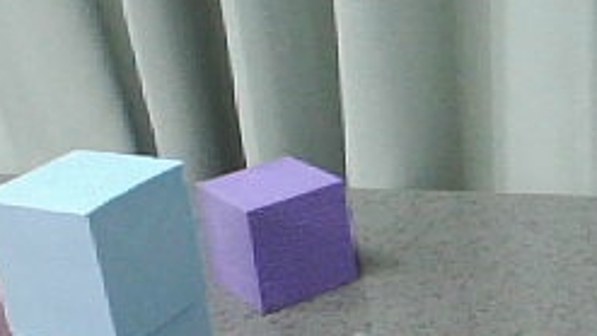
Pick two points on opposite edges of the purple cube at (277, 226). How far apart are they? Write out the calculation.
Physical size ≈ 8.0 cm
Endpoints: (260, 164), (299, 301)
Size in pixels = √((299 − 260)² + (301 − 164)²) = 142 px
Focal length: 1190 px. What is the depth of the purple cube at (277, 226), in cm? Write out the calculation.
Distance = focal length × physical size / size in pixels = 1190 × 8.0 / 142 = 67.0 cm
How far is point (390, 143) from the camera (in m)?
0.78
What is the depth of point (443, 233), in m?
0.71
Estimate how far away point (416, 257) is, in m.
0.68
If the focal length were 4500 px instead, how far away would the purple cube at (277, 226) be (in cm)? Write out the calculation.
Distance = focal length × physical size / size in pixels = 4500 × 8.0 / 142 = 253.5 cm
